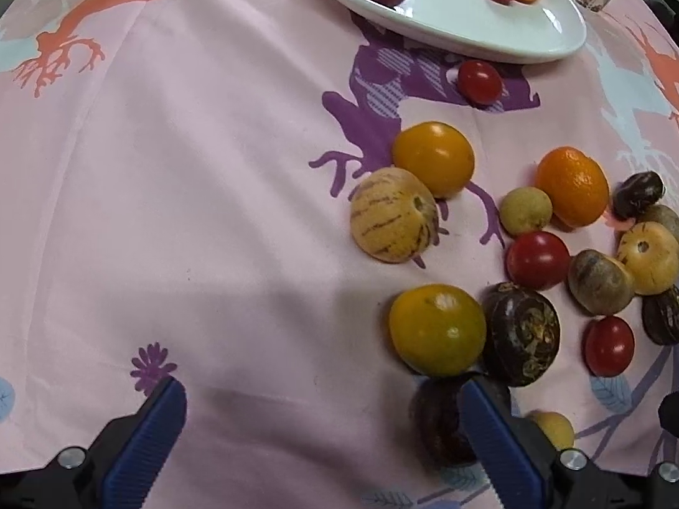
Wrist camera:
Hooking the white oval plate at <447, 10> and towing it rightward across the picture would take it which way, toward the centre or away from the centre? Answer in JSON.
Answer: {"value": "away from the centre"}
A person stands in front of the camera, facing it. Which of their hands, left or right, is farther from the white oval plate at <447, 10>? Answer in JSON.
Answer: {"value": "right"}
